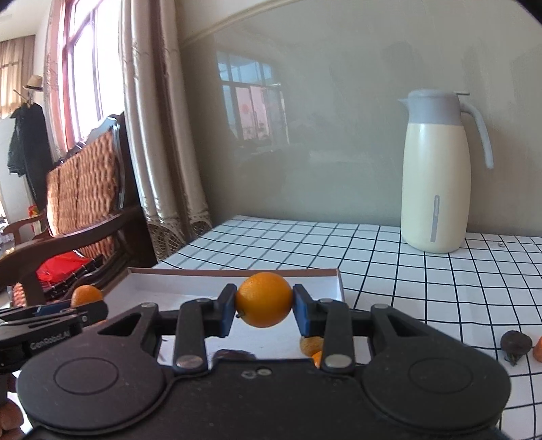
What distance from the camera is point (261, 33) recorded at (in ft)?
1.530

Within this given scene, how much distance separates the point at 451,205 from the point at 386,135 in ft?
0.647

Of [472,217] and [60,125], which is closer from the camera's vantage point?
[472,217]

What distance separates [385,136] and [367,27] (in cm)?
24.0

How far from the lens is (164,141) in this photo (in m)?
0.601

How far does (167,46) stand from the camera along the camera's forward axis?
0.500 m

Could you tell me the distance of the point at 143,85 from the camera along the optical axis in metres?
0.521

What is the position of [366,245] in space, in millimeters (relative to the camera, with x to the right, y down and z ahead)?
(178, 28, 427)

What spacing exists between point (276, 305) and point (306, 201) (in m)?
0.481

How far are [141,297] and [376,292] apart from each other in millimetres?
349

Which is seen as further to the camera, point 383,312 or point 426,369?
point 383,312

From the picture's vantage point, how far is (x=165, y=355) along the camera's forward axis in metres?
0.241

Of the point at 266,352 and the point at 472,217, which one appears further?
the point at 472,217

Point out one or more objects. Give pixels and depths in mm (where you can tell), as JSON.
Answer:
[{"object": "checked tabletop", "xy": [423, 281], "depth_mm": 303}, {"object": "dark fruit", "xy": [516, 344]}]

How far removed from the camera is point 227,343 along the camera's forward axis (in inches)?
10.31

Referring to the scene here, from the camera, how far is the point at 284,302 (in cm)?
12.2

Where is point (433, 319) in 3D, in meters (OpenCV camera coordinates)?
(0.197, 0.105, 0.238)

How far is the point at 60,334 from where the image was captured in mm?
108
